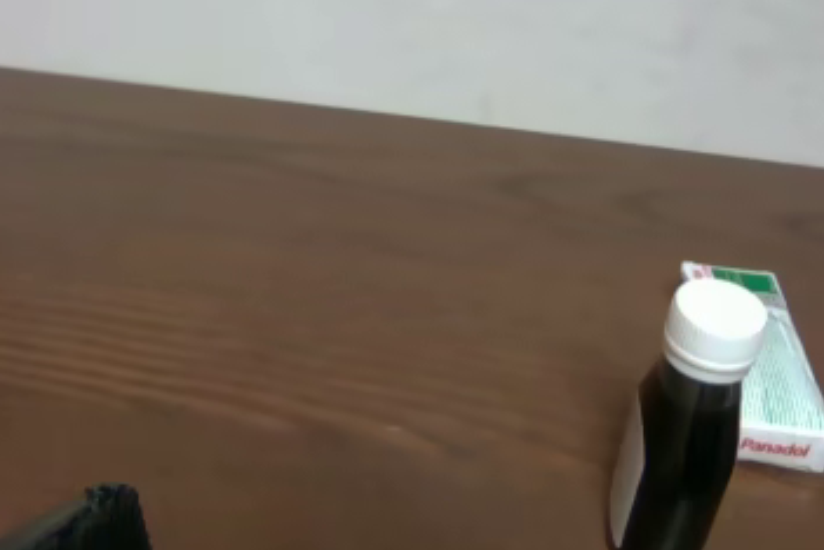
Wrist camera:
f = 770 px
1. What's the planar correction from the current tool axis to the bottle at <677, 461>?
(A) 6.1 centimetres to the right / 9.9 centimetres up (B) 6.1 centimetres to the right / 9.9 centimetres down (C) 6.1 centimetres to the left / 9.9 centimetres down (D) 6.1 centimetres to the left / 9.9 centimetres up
B
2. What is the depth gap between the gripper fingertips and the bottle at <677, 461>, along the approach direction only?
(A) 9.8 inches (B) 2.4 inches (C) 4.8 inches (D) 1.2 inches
C
